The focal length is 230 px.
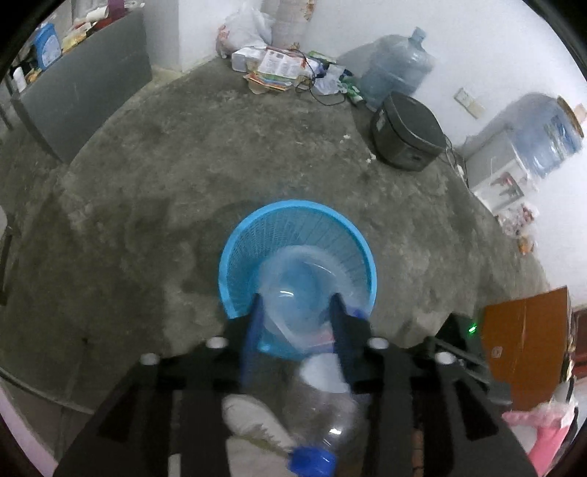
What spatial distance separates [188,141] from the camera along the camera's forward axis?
60.1cm

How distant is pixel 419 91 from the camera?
792mm

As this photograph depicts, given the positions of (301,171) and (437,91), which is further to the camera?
(437,91)

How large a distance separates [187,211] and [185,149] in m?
0.222

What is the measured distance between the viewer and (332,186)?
0.661 m

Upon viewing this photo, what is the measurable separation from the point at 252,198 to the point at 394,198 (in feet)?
1.561

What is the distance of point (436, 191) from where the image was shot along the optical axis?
0.789 meters

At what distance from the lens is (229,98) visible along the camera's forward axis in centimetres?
69.2

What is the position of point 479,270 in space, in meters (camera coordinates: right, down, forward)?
(0.825, 0.103, 0.741)

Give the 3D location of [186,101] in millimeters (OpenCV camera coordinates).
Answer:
(-404, -549, 649)

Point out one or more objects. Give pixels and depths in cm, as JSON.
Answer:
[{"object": "concrete floor", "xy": [183, 165], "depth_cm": 57.6}, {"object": "blue basket", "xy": [235, 257], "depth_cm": 35.3}]

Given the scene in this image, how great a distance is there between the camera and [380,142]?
706mm

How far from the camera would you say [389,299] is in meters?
0.597

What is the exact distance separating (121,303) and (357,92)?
3.782ft

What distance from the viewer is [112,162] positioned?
522mm

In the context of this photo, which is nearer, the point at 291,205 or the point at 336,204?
the point at 291,205

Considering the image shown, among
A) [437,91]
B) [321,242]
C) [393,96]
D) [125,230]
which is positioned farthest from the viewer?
[437,91]

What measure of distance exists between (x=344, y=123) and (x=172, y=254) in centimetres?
75.5
